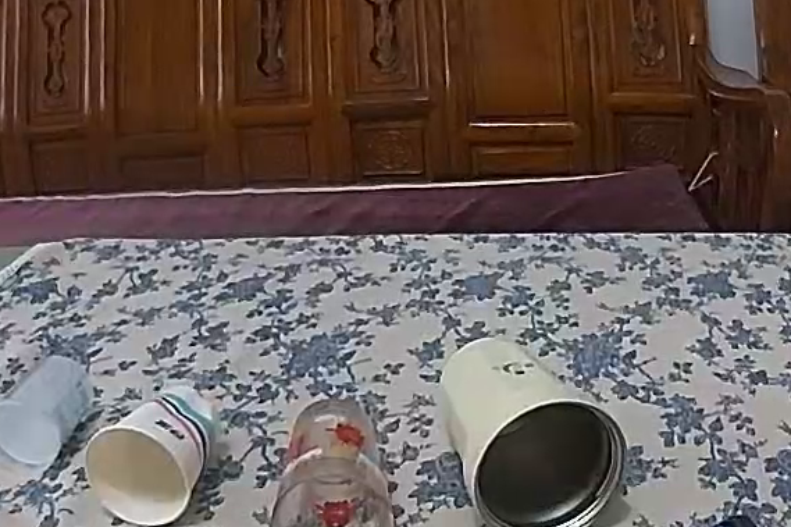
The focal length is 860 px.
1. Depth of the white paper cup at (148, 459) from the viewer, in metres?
0.505 metres
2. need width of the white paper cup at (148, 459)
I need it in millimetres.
90 millimetres
